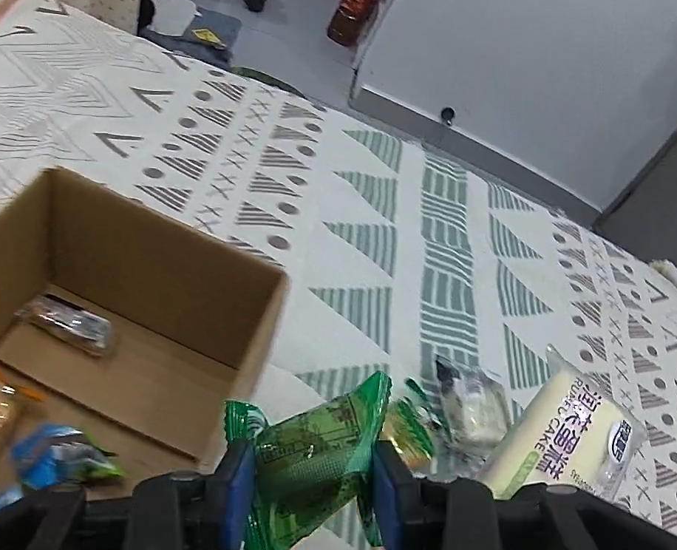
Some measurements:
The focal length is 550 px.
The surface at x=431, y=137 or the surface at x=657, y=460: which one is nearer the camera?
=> the surface at x=657, y=460
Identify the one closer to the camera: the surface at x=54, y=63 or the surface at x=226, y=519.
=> the surface at x=226, y=519
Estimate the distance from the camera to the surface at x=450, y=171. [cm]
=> about 63.6 cm
